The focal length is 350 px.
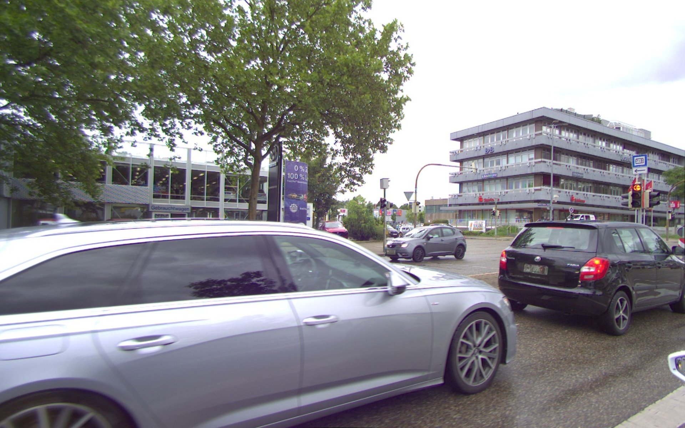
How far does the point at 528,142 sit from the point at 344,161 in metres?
44.8

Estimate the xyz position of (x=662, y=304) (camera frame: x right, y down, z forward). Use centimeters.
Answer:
(546, 145, 604)

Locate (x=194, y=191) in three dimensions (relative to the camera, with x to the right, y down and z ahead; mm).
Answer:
(-16148, -2608, 37757)

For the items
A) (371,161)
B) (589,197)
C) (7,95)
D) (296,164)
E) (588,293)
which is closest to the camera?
(588,293)

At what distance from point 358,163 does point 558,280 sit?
13847mm

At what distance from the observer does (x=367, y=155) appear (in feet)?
58.6

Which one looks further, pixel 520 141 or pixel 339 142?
pixel 520 141

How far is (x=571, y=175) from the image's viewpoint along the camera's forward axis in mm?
56783

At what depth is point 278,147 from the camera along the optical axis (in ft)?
68.8

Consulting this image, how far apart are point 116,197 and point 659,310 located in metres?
28.0

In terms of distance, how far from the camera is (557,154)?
54797 millimetres

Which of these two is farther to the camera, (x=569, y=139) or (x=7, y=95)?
(x=569, y=139)

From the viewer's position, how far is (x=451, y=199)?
213 feet

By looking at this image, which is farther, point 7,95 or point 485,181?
point 485,181

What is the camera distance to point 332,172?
1565 inches

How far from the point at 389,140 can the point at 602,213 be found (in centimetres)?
6339

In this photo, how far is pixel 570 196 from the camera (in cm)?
5416

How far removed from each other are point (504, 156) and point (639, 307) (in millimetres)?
56034

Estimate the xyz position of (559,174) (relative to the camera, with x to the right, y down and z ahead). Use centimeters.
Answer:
(3356, -638, 5485)

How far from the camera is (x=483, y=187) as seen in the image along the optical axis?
5867 cm

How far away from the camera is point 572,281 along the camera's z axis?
185 inches

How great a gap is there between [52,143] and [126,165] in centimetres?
783

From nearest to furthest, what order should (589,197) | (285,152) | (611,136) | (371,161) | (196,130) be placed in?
1. (196,130)
2. (371,161)
3. (285,152)
4. (589,197)
5. (611,136)
